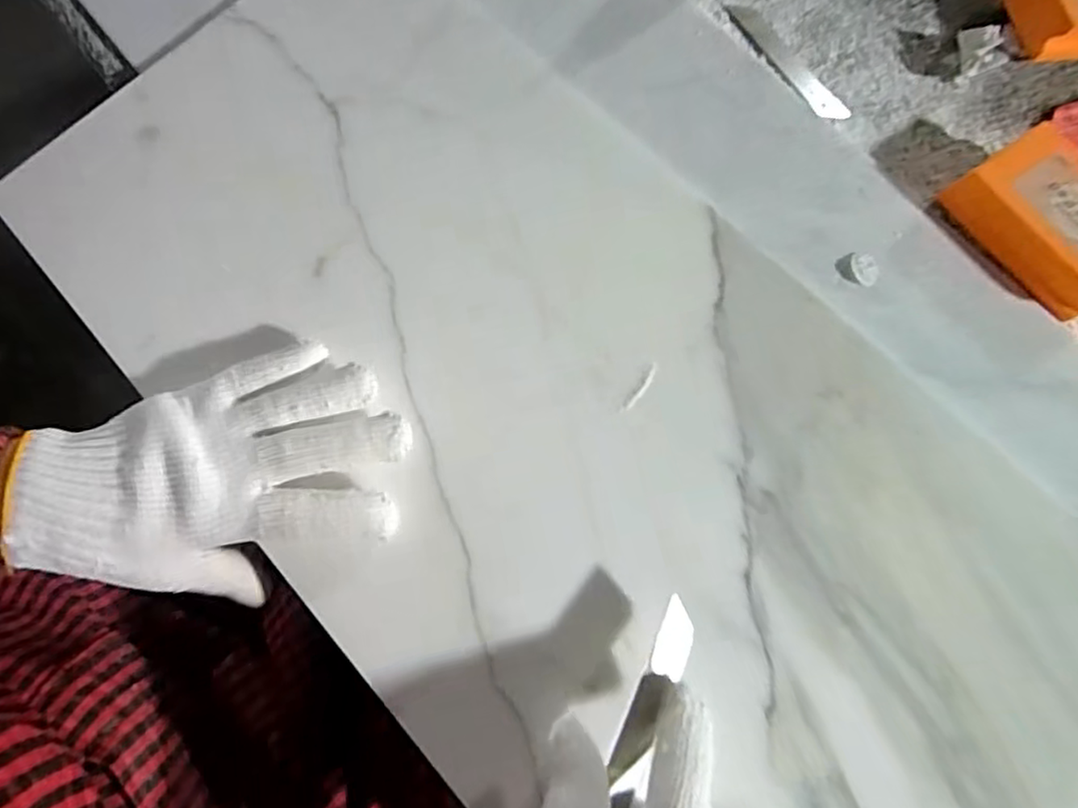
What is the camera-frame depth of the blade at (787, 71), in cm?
40.1
